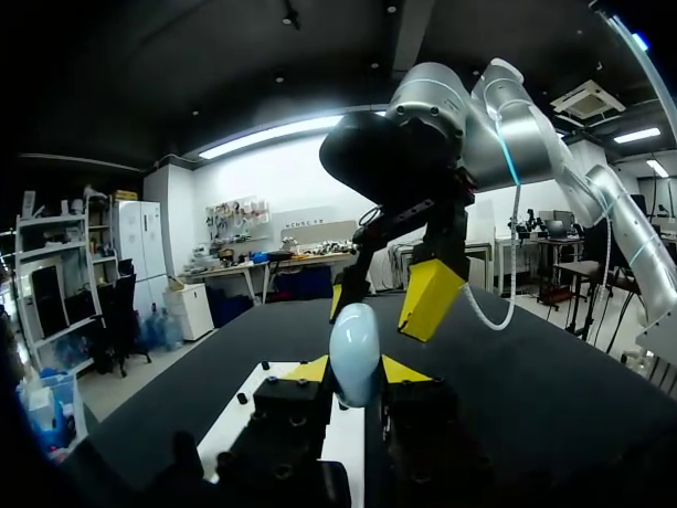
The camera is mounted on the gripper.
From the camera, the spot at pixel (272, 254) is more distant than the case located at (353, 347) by 2.55 m.
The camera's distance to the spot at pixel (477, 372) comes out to 0.22 m.
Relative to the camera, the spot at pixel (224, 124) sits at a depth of 2.75 m.
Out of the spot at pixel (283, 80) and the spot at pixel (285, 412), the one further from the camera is the spot at pixel (283, 80).
